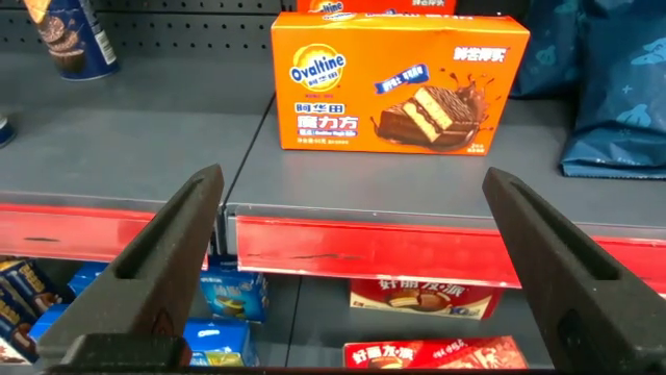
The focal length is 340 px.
Please report the distance between the lens and the point at (510,204).
=> 10.9 centimetres
ok so the point at (449,97) and the point at (261,96), which one is further away from the camera in this shot
=> the point at (261,96)
Is the point at (363,333) nearer the camera than the point at (563,72), or is it the reverse?
=> the point at (563,72)
Who's farther from the camera here, the point at (190,95) or the point at (97,138)?
=> the point at (190,95)
Q: distance between the point at (563,72) and the point at (190,95)?
=> 40.5 centimetres
The point at (261,96) and the point at (363,333): distance?
=> 46.0 centimetres
